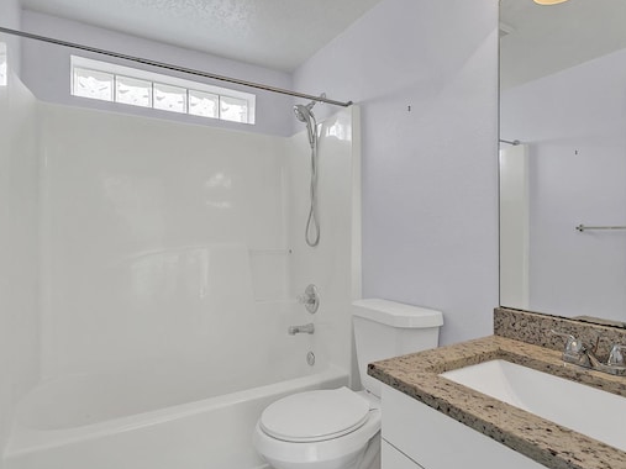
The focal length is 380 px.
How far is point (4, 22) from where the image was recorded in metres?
1.88

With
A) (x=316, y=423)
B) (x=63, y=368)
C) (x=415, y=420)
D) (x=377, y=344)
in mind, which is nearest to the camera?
(x=415, y=420)

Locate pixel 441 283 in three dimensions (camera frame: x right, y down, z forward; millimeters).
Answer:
(567, 214, 1607)

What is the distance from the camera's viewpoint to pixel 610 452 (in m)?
0.55

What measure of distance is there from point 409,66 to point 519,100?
2.13 ft

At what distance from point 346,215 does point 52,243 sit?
64.3 inches

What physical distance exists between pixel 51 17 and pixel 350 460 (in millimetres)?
2900

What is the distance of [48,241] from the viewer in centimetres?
220

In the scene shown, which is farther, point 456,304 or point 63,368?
point 63,368

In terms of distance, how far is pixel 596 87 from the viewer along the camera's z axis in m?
1.08

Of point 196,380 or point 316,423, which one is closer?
point 316,423

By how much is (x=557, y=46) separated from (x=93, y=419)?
8.83ft

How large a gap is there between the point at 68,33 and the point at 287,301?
84.6 inches

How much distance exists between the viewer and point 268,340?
2.62 meters

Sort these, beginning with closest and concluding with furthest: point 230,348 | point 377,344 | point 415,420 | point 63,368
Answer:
point 415,420 < point 377,344 < point 63,368 < point 230,348

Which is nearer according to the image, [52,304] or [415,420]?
[415,420]

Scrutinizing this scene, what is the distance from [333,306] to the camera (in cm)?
227

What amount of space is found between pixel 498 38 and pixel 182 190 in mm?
1998

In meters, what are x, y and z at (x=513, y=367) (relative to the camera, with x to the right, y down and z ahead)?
(0.59, 0.39, 1.06)

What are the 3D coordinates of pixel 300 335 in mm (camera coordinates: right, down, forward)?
(-74, 677, 2536)

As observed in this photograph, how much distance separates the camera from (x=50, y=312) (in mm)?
2184

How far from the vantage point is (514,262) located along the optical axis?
1.31 metres

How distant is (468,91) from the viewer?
4.87 feet
